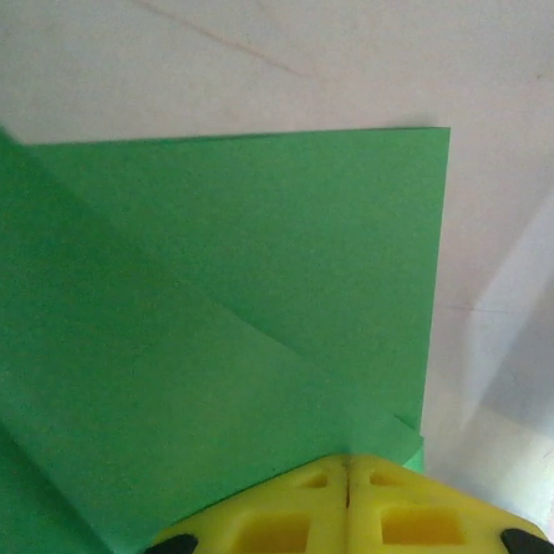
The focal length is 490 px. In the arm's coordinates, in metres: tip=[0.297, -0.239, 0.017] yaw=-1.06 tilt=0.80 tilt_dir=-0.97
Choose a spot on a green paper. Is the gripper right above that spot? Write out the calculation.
Green paper: at (308, 230)
Spot straight below the gripper: (346, 478)
Error right in the picture ~ -0.008 m
Error up in the picture ~ 0.051 m
Picture right, in the arm's axes = (cos(yaw), sin(yaw)) = (cos(-1.06), sin(-1.06)) = (0.489, -0.872)
Picture up, in the arm's axes = (-sin(yaw), cos(yaw)) = (0.872, 0.489)
Move = error right * picture right + error up * picture up = -0.008 * (0.489, -0.872) + 0.051 * (0.872, 0.489) = (0.041, 0.032) m
Goal = tip + move = (0.297, -0.239) + (0.041, 0.032) = (0.338, -0.207) m
Distance to move = sqrt(0.041**2 + 0.032**2) = 0.052 m
Lined up (within 0.02 m)? 0.052 >= 0.02, so no
